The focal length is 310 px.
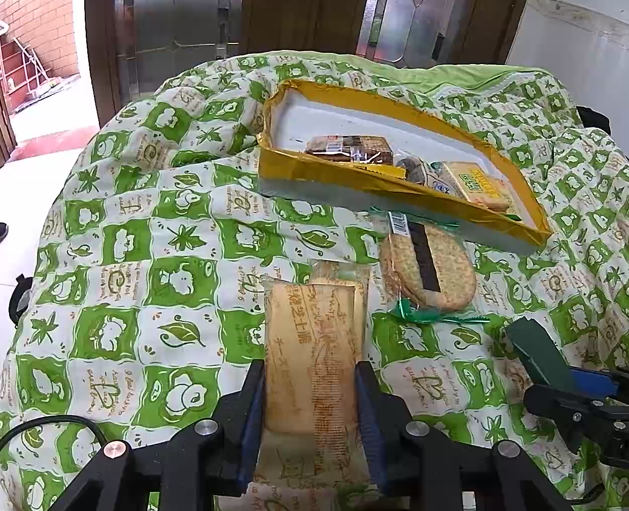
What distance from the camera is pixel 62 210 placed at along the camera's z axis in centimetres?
20.1

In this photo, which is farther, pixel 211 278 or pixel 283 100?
pixel 283 100

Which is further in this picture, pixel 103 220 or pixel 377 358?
pixel 103 220

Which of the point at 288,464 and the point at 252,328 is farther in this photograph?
the point at 252,328

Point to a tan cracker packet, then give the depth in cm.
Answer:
[311,342], 11.5 cm

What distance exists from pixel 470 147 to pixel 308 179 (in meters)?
0.290

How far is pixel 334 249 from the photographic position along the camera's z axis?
222 millimetres

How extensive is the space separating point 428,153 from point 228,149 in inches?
9.32

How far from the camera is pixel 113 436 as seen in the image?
10.9 cm

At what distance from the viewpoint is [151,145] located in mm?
240

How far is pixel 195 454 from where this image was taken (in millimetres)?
60

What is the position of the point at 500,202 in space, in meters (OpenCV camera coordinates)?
(0.178, -0.055, 0.257)

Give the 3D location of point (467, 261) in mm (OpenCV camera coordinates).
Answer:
(119, 3, 219)

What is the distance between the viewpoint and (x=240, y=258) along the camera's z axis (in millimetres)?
203

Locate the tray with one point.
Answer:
(338, 172)

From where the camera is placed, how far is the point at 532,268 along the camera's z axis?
259 millimetres

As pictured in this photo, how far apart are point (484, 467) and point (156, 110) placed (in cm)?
33.3

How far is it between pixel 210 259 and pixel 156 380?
0.084m

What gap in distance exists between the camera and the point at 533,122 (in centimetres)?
43.6

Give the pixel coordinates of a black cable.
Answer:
[39, 420]
